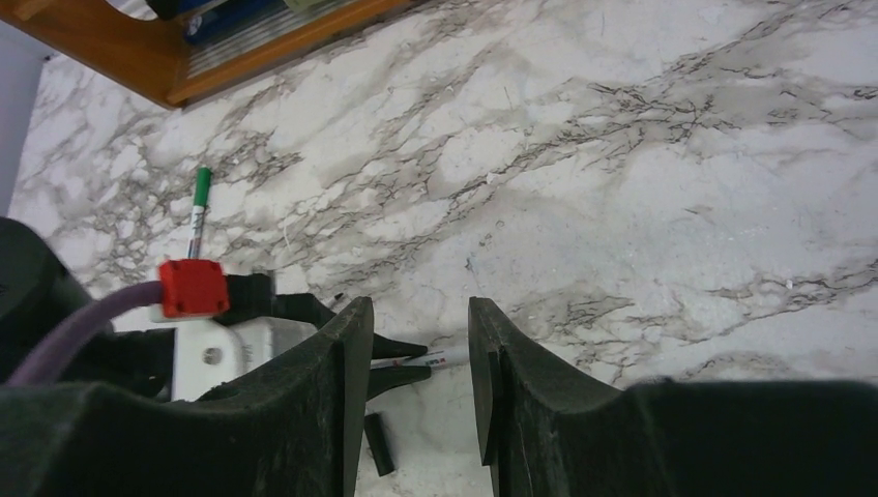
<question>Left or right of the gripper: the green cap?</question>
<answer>Left.</answer>
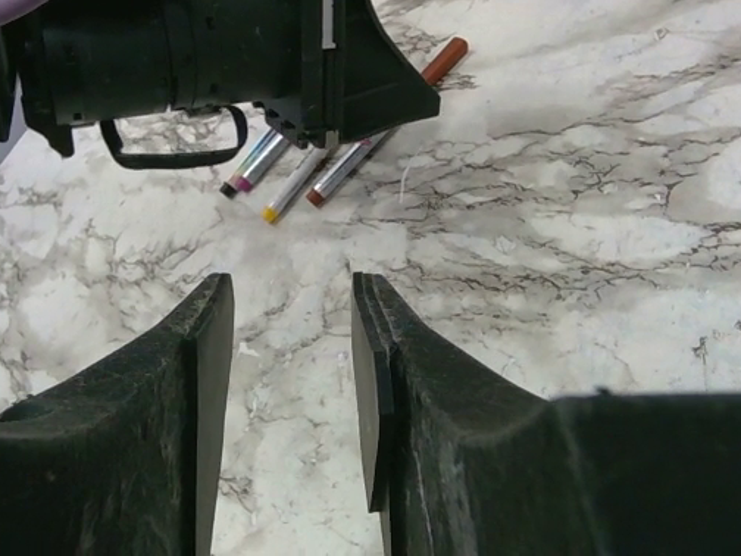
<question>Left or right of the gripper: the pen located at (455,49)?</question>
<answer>Right.</answer>
